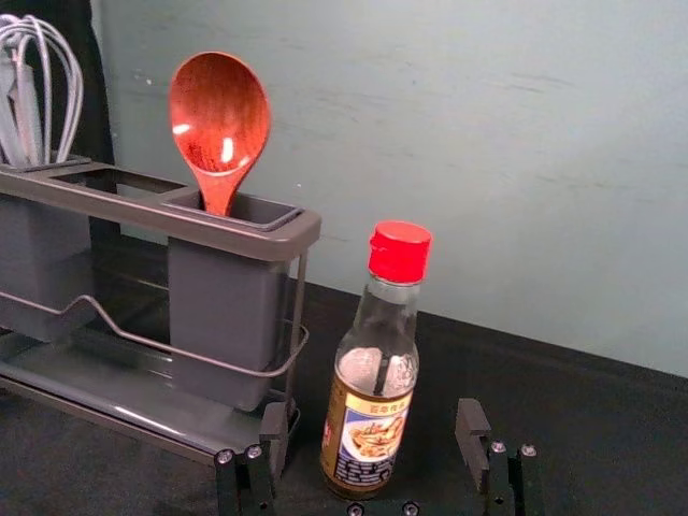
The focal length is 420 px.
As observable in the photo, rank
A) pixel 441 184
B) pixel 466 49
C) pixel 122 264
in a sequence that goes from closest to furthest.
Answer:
1. pixel 122 264
2. pixel 466 49
3. pixel 441 184

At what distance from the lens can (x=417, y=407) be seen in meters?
0.346

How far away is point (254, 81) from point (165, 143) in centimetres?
69.7

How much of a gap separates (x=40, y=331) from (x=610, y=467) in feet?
1.382

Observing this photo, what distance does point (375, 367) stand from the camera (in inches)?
8.63

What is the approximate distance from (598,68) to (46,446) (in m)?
0.775

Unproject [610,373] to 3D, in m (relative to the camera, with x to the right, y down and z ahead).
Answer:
(0.268, 0.115, 0.421)

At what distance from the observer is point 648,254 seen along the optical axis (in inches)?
26.97

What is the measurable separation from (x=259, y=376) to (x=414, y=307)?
0.304 feet

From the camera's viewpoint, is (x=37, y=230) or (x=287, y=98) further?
(x=287, y=98)

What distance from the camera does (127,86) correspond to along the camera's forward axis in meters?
0.822

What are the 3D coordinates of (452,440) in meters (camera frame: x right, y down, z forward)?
(0.082, 0.137, 0.319)

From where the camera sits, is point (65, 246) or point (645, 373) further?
point (645, 373)

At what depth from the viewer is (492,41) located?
25.24 inches

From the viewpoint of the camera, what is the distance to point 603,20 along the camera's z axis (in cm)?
59.7

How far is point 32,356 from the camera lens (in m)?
0.315

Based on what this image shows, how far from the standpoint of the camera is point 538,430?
1.122 feet

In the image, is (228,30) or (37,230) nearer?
(37,230)

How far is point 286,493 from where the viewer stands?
0.844ft

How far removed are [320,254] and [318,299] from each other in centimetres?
35.8

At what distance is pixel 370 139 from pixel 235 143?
1.718ft

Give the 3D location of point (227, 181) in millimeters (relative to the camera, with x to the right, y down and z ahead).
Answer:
(-66, -45, 242)

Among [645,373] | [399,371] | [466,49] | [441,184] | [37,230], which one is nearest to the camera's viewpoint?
[399,371]
